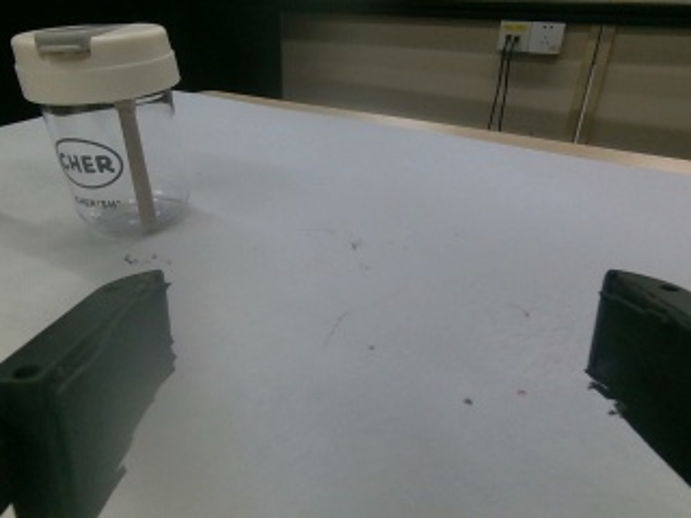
* **camera depth of the spot at pixel (163, 482):** 15.3cm
* **closest to lens, the spot at pixel (327, 225) or the spot at pixel (543, 333):** the spot at pixel (543, 333)
* **measured depth of the spot at pixel (322, 236):** 28.9cm
* **nearest to cam (the spot at pixel (536, 337)|the spot at pixel (536, 156)):** the spot at pixel (536, 337)
